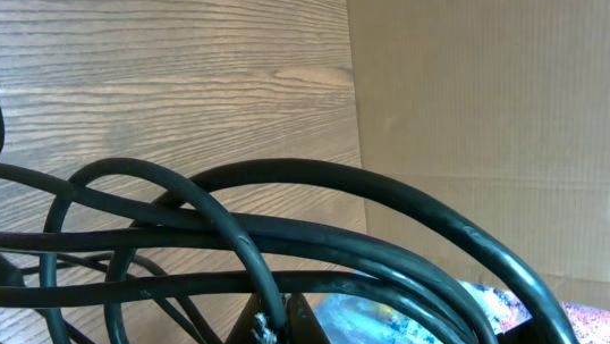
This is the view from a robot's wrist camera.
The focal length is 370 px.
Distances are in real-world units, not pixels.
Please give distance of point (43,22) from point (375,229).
Roughly 69.5 cm in a straight line.
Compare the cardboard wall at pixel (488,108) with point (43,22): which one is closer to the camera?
It looks like point (43,22) is nearer.
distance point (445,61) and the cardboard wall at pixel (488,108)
It comes to 11.0 cm.
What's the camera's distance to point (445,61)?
That's 66.5 cm.
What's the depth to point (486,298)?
73.6 cm.
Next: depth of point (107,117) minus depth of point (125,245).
My estimate is 26.4 cm.
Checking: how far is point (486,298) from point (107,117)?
My estimate is 73.6 cm.
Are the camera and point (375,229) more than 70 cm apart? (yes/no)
yes
